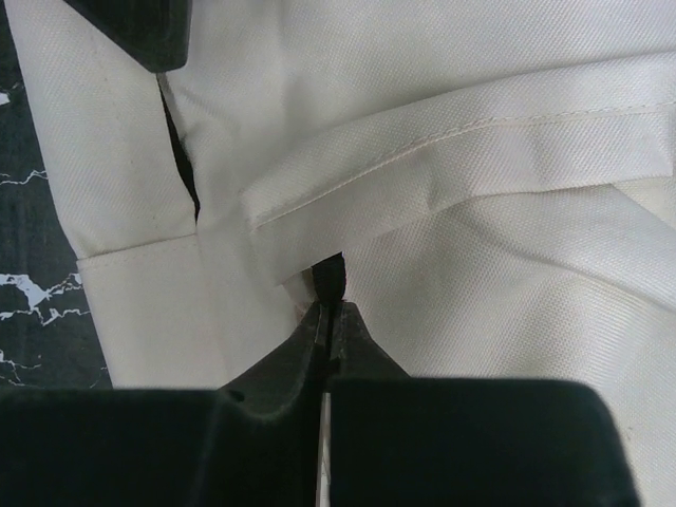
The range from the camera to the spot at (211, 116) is 0.163 metres.
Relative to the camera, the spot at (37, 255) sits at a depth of 0.186 metres.
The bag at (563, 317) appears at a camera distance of 0.146 metres.
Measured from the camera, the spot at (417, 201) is 0.136 metres away.
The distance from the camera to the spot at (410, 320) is 0.156 metres.
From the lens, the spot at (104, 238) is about 0.173 metres away.
